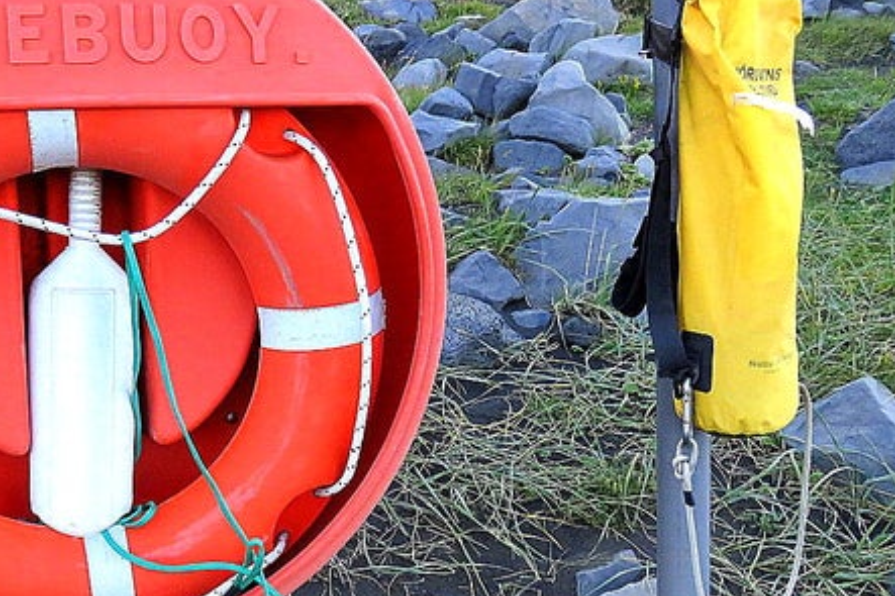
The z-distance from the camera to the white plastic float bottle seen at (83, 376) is 72 in.
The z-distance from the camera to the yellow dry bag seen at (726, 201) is 72 in.
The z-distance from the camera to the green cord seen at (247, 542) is 73 in.
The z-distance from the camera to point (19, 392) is 74 in.
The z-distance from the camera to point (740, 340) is 73 in.
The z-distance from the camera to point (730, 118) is 71 in.
